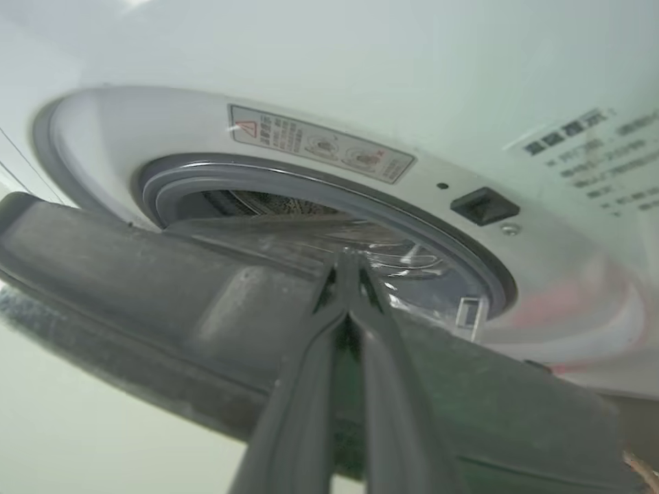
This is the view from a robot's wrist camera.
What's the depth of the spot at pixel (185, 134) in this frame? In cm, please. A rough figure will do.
17 cm
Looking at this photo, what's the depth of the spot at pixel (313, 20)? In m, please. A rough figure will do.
0.08 m
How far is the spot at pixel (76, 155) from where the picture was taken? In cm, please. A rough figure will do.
22 cm
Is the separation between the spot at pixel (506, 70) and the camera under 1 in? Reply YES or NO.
NO
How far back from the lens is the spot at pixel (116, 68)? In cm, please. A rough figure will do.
12 cm
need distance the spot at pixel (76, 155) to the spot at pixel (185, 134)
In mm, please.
105 mm
